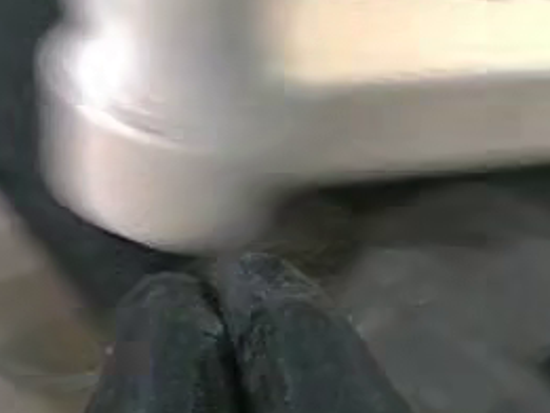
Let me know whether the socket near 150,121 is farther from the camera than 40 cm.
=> nope
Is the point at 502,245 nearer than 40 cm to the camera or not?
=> yep
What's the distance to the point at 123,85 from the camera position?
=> 20 cm
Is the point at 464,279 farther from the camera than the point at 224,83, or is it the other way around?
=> the point at 464,279
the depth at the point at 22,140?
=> 25 cm
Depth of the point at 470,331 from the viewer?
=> 23 cm
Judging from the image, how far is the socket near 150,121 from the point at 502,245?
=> 11 cm
